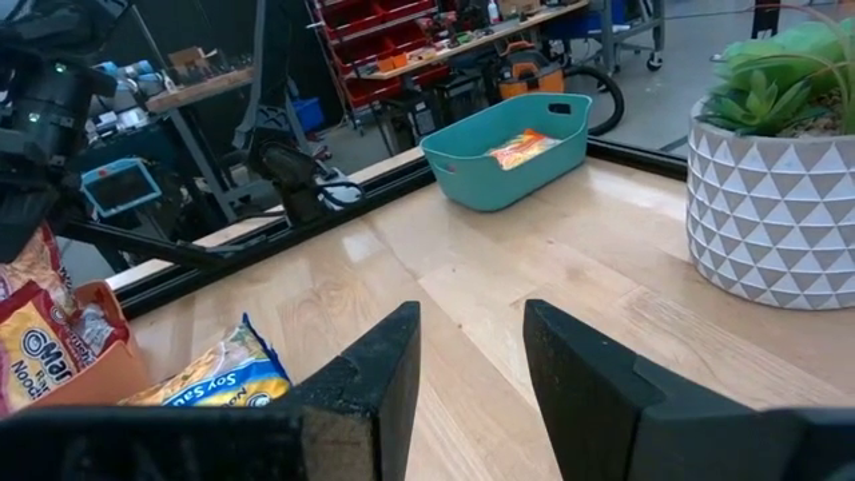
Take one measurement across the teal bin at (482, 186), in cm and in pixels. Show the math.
Actual size ≈ 21.1 cm
Edges: (439, 184), (587, 116)
Size in the image = √((587 - 439)² + (184 - 116)²) = 163 px
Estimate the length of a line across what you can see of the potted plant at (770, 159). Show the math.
Actual size ≈ 17.3 cm
Edges: (770, 39), (770, 303)
Size in the image = 303 - 39 = 264 px
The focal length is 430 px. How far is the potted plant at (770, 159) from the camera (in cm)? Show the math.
Distance from the camera = focal length · actual size / size in the image = 430 · 17.3 / 264 = 28.2 cm
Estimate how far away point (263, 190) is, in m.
2.909
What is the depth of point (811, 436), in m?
0.035
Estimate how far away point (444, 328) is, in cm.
36.9
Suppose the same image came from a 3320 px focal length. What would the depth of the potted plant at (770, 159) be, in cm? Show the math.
Distance from the camera = focal length · actual size / size in the image = 3320 · 17.3 / 264 = 217.6 cm
